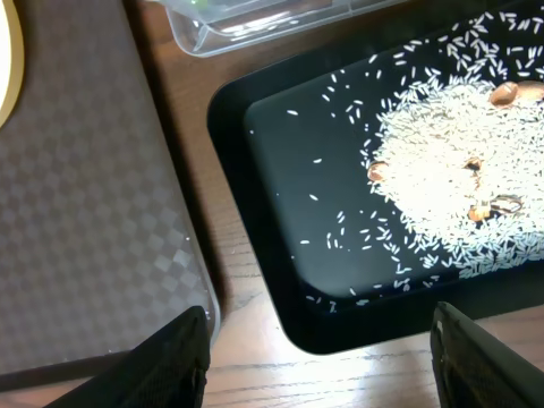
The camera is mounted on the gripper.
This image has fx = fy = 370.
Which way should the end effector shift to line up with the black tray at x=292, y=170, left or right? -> left
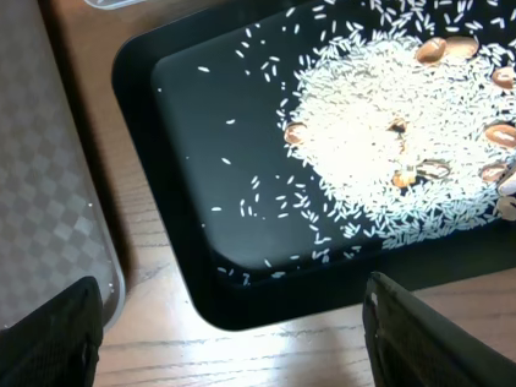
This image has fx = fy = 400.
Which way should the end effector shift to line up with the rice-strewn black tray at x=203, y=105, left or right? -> left
